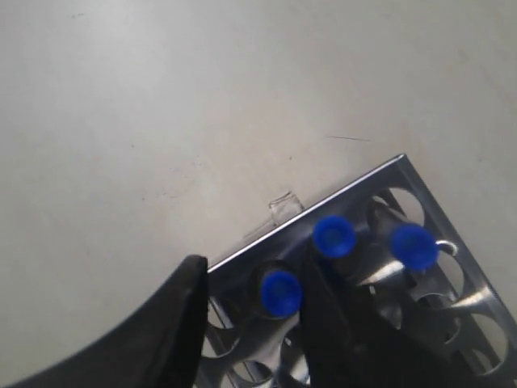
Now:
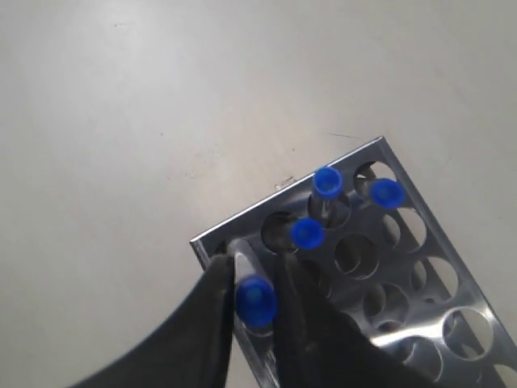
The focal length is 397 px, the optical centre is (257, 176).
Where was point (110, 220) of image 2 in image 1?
[75, 251]
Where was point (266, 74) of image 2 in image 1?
[254, 68]
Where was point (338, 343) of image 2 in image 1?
on the gripper
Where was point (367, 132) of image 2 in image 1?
[377, 133]
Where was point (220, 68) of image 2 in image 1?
[199, 63]
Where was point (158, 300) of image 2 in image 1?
hidden
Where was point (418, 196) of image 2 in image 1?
[452, 231]
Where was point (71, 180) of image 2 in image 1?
[28, 205]
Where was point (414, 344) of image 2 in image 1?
out of view
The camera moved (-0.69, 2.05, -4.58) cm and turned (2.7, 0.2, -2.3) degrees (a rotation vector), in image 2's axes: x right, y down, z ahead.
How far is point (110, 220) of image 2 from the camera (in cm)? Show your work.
In image 1: (75, 251)
Lens distortion: small
With the camera's turn undone = (75, 251) rotated by (-2.7, -0.2, 2.3) degrees = (68, 263)
Parallax in y = 263 - 220 = 43 px
Pixels from centre = 263 - 176 = 87 px
Depth = (focal length · move down - pixels from centre · move ahead) / parallax = (397 · 2.05 - 87 · (-4.58)) / 43 = (813.85 - (-398.46)) / 43 = 1212.31 / 43 = 28.2 cm
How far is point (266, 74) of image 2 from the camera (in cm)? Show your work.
In image 1: (254, 68)
Lens distortion: small
With the camera's turn undone = (254, 68) rotated by (-2.7, -0.2, 2.3) degrees = (257, 88)
Parallax in y = 88 - 74 = 14 px
Pixels from centre = 88 - 176 = -88 px
Depth = (focal length · move down - pixels from centre · move ahead) / parallax = (397 · 2.05 - (-88) · (-4.58)) / 14 = (813.85 - 403.04) / 14 = 410.81 / 14 = 29.3 cm
